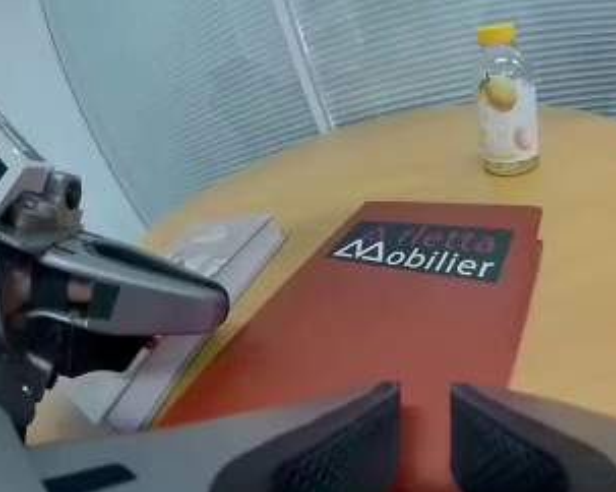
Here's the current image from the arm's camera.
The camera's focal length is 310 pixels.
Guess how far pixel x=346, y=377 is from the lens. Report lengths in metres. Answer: 0.157 metres
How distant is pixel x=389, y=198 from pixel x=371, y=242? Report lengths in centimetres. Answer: 15.6 centimetres
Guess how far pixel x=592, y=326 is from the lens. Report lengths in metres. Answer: 0.128 metres
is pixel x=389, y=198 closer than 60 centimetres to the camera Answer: yes
